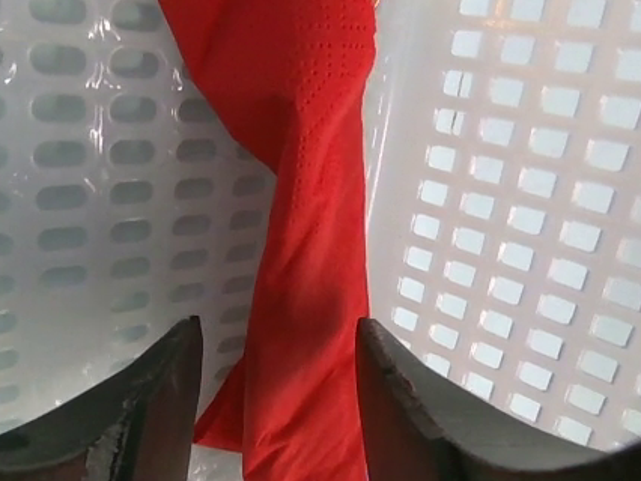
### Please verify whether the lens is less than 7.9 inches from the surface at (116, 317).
Yes

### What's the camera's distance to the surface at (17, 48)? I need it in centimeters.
10.5

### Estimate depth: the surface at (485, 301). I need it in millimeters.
169

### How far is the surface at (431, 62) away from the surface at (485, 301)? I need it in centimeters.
6.8

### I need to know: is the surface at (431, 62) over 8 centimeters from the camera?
Yes

